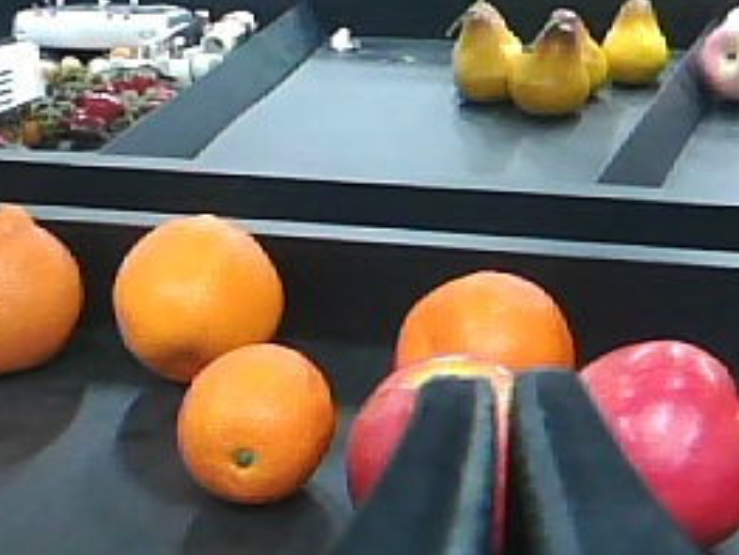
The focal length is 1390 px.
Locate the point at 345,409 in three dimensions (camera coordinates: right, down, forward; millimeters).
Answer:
(-12, 72, 780)

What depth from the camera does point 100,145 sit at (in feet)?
4.140

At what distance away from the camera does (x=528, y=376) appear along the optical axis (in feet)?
0.393

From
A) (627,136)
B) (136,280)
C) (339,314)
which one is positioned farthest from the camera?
(627,136)

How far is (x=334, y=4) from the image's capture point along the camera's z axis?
1.593 m

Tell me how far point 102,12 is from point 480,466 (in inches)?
57.46

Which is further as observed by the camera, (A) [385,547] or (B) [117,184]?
(B) [117,184]

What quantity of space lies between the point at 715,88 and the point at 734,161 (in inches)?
6.09

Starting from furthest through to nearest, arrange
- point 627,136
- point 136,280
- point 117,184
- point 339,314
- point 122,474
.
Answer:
point 627,136 → point 117,184 → point 339,314 → point 136,280 → point 122,474

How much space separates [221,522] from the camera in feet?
2.235

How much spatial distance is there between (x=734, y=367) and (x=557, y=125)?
504mm

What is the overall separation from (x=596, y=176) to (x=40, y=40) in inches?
26.22

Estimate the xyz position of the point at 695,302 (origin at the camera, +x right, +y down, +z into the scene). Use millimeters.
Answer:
(185, 15, 788)

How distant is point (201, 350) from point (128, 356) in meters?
0.093

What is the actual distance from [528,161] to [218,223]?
43.1cm

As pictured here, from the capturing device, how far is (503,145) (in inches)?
47.87

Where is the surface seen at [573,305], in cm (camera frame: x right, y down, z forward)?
(11.9, 1.7, 81.0)

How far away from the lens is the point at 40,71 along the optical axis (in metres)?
1.288

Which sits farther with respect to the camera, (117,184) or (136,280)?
(117,184)

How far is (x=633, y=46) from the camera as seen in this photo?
1.355 metres

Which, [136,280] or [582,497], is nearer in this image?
[582,497]

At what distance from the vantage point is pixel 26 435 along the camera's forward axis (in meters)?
0.774

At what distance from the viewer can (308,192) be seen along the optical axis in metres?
0.945
